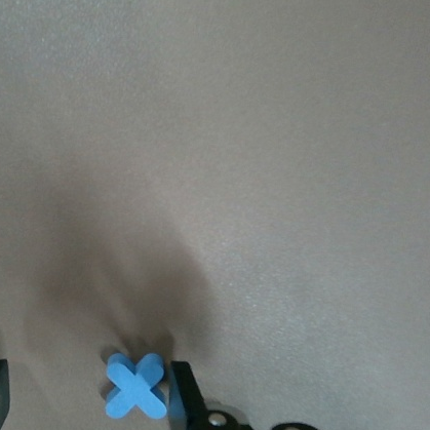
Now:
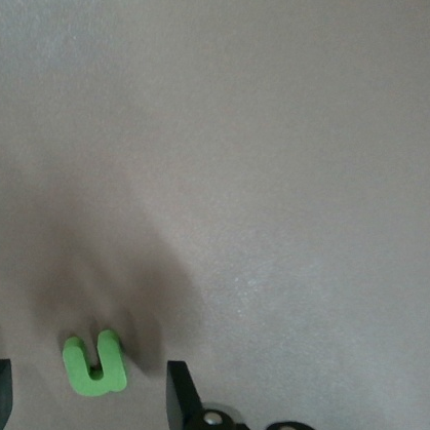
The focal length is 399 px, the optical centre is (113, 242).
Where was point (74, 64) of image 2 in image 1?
[213, 148]
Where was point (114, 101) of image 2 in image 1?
[250, 186]
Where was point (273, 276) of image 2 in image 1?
[394, 366]
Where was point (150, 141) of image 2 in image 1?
[282, 227]
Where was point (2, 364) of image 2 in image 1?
on the gripper
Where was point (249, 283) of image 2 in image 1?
[368, 371]
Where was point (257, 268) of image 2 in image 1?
[377, 357]
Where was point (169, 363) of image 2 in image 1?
on the gripper
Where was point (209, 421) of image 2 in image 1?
on the gripper
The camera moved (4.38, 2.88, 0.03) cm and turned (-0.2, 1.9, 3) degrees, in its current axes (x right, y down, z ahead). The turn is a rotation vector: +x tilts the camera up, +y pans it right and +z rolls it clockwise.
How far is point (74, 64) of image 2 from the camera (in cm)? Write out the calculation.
Match in image 1: (213, 148)
Lens distortion: small
With the camera's turn undone = (213, 148) rotated by (0.2, -1.9, -3) degrees = (194, 143)
Parallax in x = 194 - 74 = 120 px
Pixels from centre = 194 - 113 = 81 px
Depth = (focal length × move right - pixels from centre × move ahead) / parallax = (399 × 4.38 - 81 × 0.03) / 120 = (1747.62 - 2.43) / 120 = 1745.19 / 120 = 14.5 cm
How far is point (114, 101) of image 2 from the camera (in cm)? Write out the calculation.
Match in image 1: (250, 186)
Lens distortion: small
With the camera's turn undone = (250, 186) rotated by (0.2, -1.9, -3) degrees = (232, 179)
Parallax in x = 232 - 114 = 118 px
Pixels from centre = 232 - 113 = 119 px
Depth = (focal length × move right - pixels from centre × move ahead) / parallax = (399 × 4.38 - 119 × 0.03) / 118 = (1747.62 - 3.57) / 118 = 1744.05 / 118 = 14.8 cm
